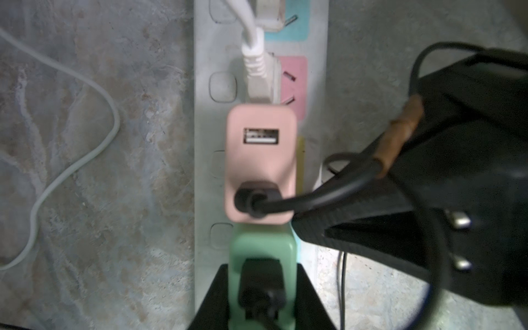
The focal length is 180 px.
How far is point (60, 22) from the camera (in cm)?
13.5
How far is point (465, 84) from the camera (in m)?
0.067
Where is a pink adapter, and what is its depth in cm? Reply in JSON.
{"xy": [261, 134], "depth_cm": 7.1}
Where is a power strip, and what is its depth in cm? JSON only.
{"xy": [301, 39], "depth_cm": 12.0}
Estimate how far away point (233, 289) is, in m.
0.071
